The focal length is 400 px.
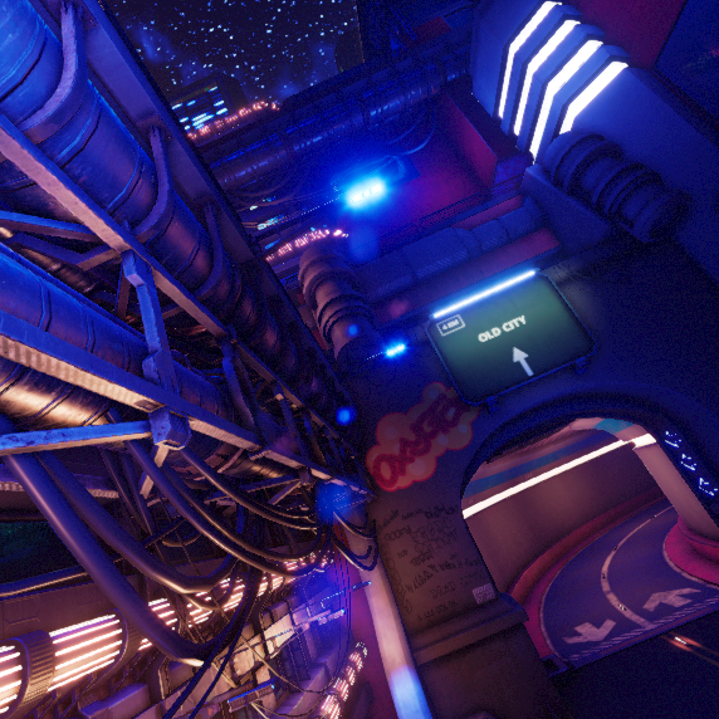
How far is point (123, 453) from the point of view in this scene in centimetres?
546

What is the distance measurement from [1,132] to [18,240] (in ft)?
8.53

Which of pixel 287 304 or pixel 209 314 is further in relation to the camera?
pixel 287 304

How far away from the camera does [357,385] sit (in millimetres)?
23479

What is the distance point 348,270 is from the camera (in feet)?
76.2

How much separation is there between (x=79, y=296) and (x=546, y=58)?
116ft

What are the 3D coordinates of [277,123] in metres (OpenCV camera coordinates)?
(-8.03, -22.74, 39.13)

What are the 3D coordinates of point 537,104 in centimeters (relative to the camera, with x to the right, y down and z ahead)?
(1287, -1847, 2996)

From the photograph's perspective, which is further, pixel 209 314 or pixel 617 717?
pixel 617 717

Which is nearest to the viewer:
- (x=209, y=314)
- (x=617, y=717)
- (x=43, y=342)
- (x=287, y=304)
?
(x=43, y=342)

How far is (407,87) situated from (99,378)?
44.4 m

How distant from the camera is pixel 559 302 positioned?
2273 centimetres

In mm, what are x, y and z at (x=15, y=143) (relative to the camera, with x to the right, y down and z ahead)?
(-3018, -1887, 3484)

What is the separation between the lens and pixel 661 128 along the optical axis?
23.7m

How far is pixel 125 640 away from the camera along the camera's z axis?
262 inches

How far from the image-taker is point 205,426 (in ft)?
15.8

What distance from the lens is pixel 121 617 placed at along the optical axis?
680 centimetres

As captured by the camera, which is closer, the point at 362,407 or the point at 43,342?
the point at 43,342

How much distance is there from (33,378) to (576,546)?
5552 centimetres

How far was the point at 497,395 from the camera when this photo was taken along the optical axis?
836 inches

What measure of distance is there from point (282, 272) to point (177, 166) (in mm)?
33542

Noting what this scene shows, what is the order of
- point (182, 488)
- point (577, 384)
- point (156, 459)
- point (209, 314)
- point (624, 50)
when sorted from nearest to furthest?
point (156, 459), point (182, 488), point (209, 314), point (577, 384), point (624, 50)

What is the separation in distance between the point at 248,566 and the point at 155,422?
11.0 metres
